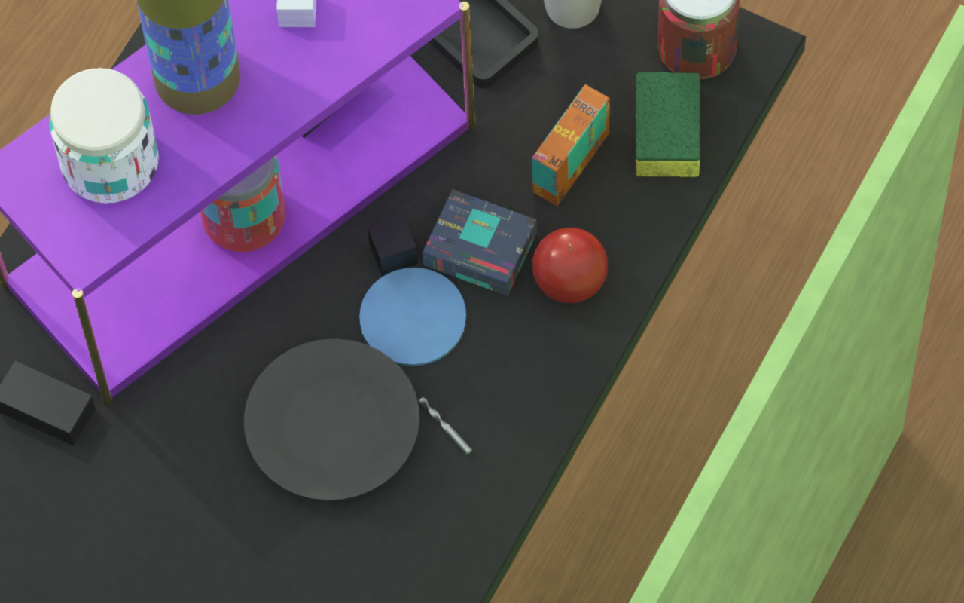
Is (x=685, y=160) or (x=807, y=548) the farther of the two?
(x=807, y=548)

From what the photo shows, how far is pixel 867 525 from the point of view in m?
4.217

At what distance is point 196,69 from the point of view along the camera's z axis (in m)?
3.244

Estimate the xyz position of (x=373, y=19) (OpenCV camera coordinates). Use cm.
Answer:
(-9.6, -24.7, 335.0)

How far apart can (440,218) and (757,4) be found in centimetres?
111.6

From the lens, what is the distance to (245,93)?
3.322 meters

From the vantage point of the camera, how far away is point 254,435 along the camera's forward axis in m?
3.410

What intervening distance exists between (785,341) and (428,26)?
41.7cm

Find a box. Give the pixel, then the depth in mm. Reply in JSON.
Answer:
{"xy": [480, 242], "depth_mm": 3474}

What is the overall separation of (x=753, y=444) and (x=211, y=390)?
50.5 centimetres

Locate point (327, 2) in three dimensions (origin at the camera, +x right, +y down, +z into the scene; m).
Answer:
(-0.136, -0.263, 3.359)

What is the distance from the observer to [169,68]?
324.6cm

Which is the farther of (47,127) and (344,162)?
(344,162)

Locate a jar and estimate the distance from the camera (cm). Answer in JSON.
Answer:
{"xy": [103, 136], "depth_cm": 319.5}

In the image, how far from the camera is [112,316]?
346.5 centimetres

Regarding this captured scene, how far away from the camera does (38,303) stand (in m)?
3.473

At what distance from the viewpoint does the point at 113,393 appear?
135.53 inches

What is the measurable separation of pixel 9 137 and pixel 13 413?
3.521 ft
